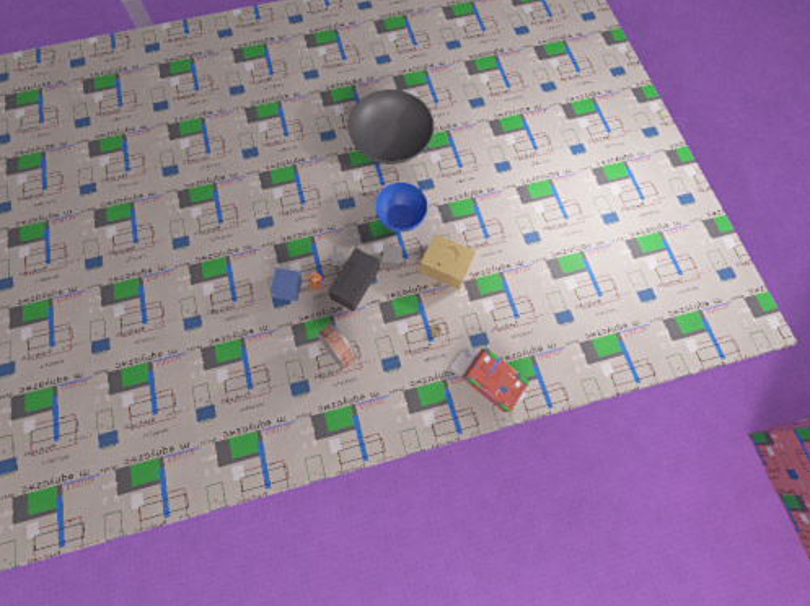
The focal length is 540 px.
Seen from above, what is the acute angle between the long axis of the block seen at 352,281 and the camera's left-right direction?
62 degrees
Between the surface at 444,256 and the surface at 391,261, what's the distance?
0.105 m
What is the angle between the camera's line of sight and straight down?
17 degrees
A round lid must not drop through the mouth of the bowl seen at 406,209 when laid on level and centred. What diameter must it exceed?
0.107 m
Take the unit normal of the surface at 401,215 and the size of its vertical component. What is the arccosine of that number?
1 degree
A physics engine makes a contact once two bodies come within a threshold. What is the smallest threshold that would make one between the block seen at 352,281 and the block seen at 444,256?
0.081 m
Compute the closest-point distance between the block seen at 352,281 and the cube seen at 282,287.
0.065 m
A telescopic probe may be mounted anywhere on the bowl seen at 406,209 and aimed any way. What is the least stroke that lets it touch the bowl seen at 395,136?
0.052 m
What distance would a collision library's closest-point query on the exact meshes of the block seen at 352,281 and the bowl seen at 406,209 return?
0.075 m
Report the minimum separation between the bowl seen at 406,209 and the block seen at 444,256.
0.037 m
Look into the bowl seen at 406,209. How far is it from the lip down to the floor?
0.051 m
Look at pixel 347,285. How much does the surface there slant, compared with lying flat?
5 degrees
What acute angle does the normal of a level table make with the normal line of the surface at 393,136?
0 degrees
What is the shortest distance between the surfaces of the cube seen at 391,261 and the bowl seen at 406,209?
0.031 m
